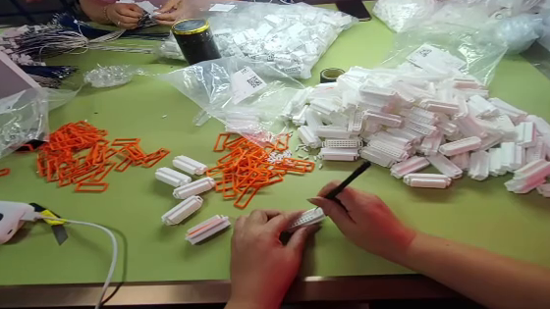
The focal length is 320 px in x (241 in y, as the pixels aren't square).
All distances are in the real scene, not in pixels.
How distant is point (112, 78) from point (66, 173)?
0.29 meters

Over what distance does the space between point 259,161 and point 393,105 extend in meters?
0.23

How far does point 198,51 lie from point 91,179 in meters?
0.33

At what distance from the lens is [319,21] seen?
0.66 metres

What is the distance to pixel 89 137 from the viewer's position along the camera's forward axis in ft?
1.89

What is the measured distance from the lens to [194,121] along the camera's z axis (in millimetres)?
577

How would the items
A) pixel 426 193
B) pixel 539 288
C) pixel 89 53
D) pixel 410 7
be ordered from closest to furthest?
pixel 539 288 < pixel 426 193 < pixel 410 7 < pixel 89 53

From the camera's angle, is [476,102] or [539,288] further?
[476,102]

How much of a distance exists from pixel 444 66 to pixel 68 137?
71.4 centimetres

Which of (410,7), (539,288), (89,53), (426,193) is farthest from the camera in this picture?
(89,53)

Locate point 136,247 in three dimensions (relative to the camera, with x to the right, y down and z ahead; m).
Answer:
(-0.174, 0.156, 0.429)

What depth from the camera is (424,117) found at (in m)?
0.45

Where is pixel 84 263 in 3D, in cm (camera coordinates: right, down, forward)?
(-23.5, 17.8, 42.4)

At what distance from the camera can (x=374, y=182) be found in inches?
17.73

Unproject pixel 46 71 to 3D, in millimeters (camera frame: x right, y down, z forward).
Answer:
(-530, -260, 748)

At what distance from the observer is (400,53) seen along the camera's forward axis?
63.2cm

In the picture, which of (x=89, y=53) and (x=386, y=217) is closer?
(x=386, y=217)

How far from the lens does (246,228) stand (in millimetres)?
377

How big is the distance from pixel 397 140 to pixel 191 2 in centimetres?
67.4

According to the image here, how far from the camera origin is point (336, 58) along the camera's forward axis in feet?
2.20

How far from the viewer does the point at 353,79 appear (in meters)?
0.54

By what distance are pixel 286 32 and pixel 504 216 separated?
55.2 cm

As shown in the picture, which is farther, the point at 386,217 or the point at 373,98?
the point at 373,98
